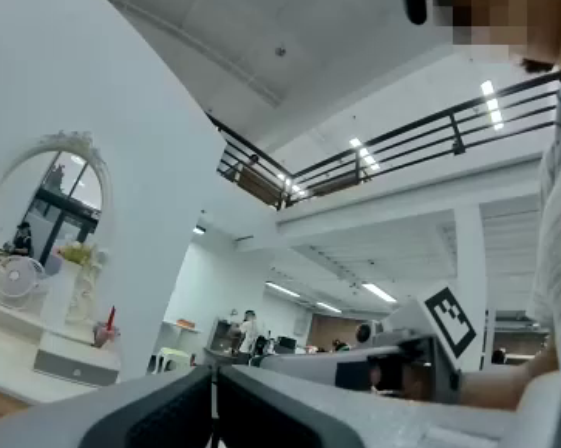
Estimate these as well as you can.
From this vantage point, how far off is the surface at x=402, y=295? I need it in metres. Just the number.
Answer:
5.39
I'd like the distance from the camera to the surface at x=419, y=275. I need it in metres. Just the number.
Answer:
4.25
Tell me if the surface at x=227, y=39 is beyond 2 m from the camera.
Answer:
Yes
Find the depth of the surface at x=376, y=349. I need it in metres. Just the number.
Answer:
0.16
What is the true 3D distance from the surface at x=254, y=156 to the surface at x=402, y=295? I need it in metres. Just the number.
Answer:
4.60
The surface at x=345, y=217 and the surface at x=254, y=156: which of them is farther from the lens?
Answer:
surface at x=254, y=156
